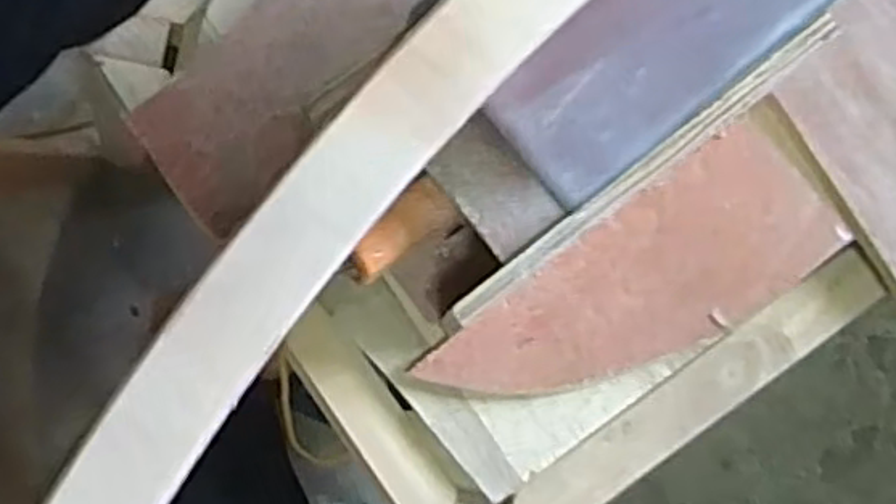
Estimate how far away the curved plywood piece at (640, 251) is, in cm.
54.0
